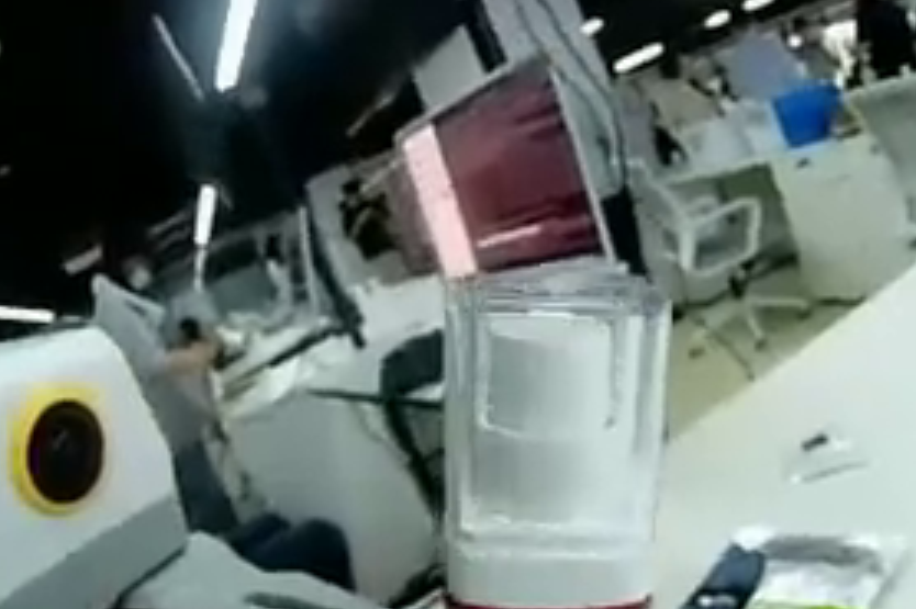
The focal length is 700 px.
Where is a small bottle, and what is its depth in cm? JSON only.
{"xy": [558, 350], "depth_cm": 8.4}
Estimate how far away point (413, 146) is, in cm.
87.3
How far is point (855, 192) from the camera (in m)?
2.405
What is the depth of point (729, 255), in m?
2.794
